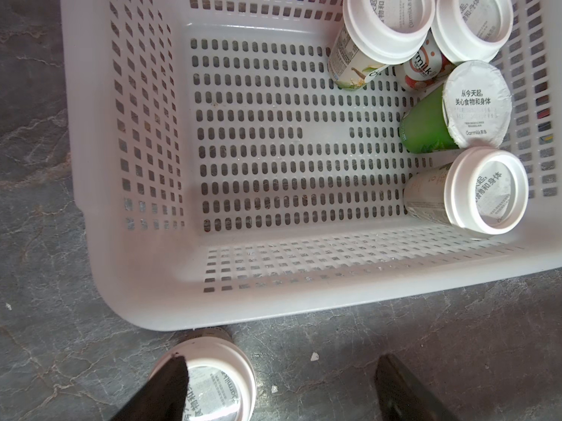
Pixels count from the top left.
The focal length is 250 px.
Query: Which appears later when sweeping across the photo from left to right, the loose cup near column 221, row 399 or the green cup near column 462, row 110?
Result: The green cup.
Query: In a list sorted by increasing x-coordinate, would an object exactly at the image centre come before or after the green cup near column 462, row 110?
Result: Before.
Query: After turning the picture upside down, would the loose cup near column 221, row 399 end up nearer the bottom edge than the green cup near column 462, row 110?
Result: No.
